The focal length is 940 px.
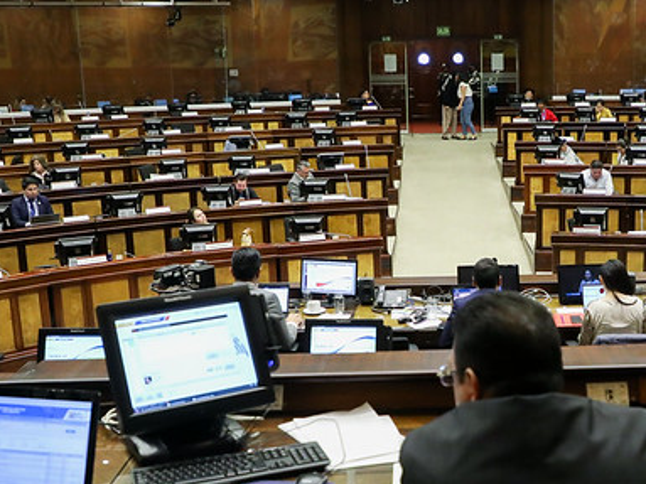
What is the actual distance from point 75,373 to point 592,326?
284cm

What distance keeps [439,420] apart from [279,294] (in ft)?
14.2

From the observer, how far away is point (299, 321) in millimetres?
5894

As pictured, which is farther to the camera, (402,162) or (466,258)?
(402,162)

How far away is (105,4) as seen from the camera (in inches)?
735

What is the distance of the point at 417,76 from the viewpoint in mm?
20514

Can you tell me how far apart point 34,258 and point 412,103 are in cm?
1312

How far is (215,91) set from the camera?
66.0 feet

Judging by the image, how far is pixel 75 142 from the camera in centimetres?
1280

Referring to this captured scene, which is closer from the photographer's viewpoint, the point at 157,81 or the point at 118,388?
the point at 118,388

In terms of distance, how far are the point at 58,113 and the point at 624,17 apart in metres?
11.4

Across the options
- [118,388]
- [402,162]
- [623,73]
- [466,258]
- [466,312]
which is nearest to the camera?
[466,312]

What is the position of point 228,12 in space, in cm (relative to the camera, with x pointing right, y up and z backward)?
(-190, 471, -1965)

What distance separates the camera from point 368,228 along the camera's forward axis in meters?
9.72

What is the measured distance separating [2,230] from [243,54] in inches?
472

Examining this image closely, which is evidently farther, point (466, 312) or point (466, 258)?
point (466, 258)

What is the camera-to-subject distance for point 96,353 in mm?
4395

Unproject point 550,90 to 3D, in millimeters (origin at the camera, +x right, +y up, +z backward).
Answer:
(4935, 3305, -19872)

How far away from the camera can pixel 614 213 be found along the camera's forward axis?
30.5 feet

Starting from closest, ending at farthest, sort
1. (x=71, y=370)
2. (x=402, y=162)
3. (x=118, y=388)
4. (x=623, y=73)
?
(x=118, y=388) → (x=71, y=370) → (x=402, y=162) → (x=623, y=73)

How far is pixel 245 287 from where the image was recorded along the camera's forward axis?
2.58 meters

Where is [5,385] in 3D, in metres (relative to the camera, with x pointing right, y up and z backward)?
(-0.74, -0.34, -2.35)

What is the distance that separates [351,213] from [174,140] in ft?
16.2
